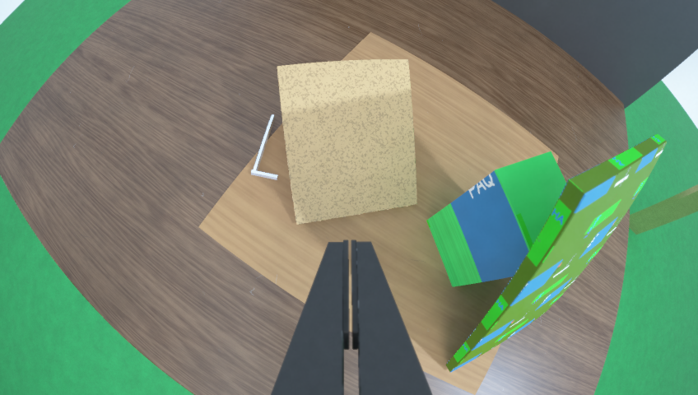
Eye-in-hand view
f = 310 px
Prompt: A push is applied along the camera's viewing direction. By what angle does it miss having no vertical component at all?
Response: about 69°

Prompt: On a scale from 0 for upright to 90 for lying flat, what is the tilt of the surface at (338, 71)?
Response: about 56°

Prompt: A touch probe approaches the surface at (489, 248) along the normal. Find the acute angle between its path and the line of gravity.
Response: about 90°

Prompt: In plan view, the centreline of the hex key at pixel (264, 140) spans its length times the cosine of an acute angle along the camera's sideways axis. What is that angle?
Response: about 80°

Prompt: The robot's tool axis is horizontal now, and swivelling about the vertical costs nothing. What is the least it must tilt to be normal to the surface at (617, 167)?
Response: about 61°

